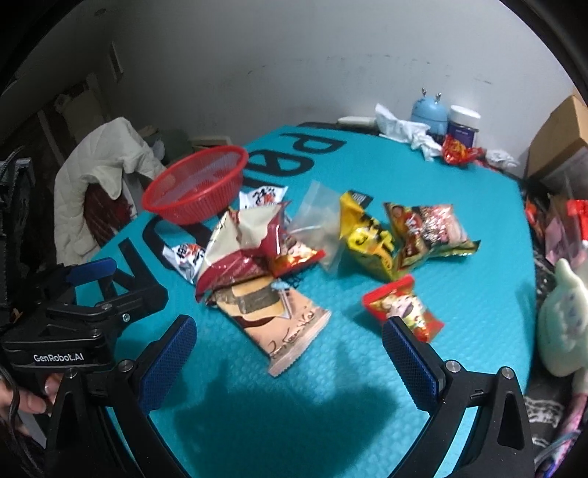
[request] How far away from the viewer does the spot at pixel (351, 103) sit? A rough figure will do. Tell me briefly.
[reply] Roughly 0.48 metres from the viewpoint.
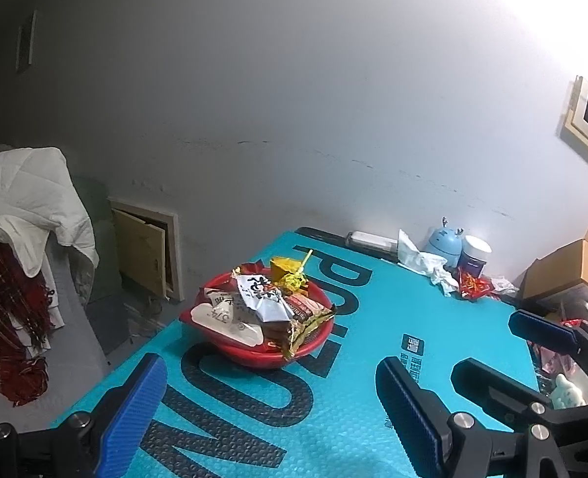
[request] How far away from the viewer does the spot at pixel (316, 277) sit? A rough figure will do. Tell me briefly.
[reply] Roughly 0.56 metres from the viewpoint.
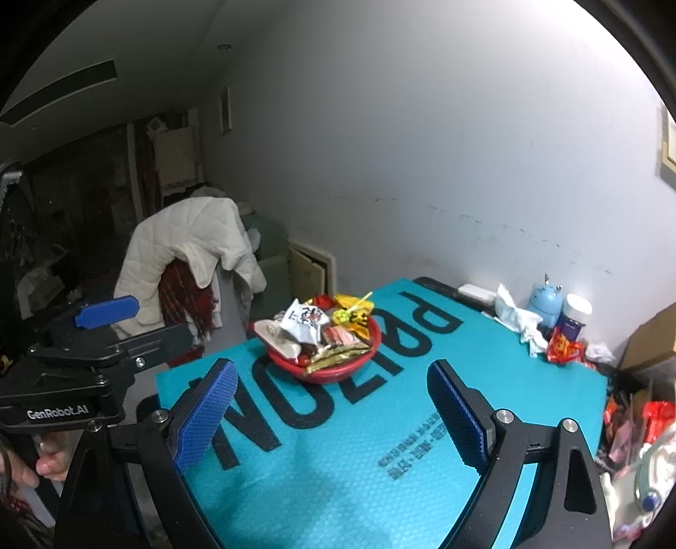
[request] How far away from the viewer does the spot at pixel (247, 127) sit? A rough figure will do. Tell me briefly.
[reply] Roughly 1.41 metres from the viewpoint.
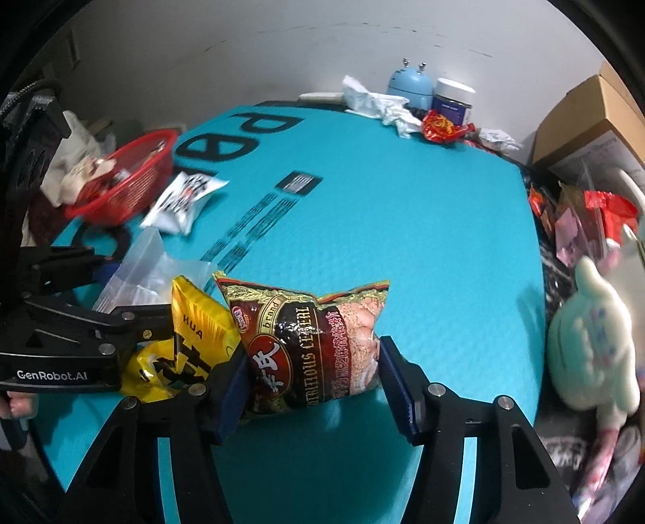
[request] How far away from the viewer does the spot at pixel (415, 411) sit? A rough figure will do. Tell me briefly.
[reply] Roughly 0.06 metres from the viewpoint.
